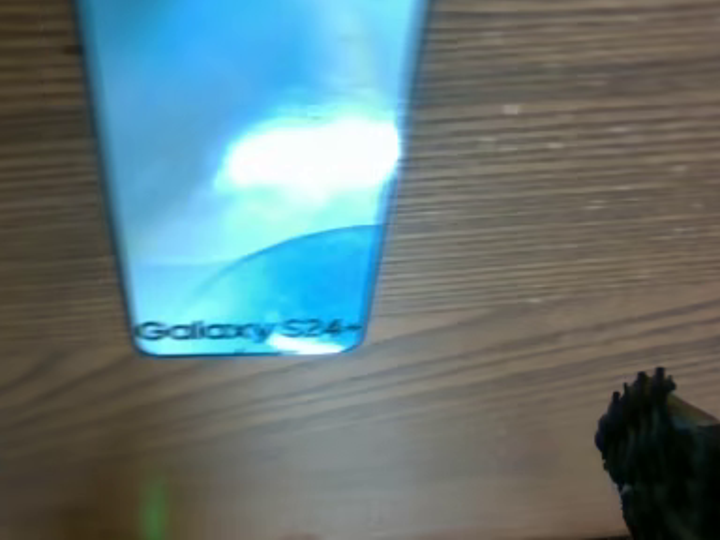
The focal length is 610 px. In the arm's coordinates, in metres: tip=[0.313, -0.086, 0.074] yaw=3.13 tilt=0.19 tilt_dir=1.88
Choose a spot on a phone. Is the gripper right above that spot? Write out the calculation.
Phone: at (248, 109)
Spot straight below the gripper: (259, 163)
Error right in the picture ≈ -0.002 m
Error up in the picture ≈ 0.016 m
Picture right, in the arm's axes = (cos(yaw), sin(yaw)) = (cos(3.13), sin(3.13)) = (-1.000, 0.012)
Picture up, in the arm's axes = (-sin(yaw), cos(yaw)) = (-0.012, -1.000)
Move = error right * picture right + error up * picture up = -0.002 * (-1.000, 0.012) + 0.016 * (-0.012, -1.000) = (0.002, -0.016) m
New position = tip + move = (0.313, -0.086) + (0.002, -0.016) = (0.315, -0.102) m
Distance to move = sqrt(0.002^2 + (-0.016)^2) = 0.016 m
Lined up (within 0.02 m)? 0.016 < 0.02, so yes
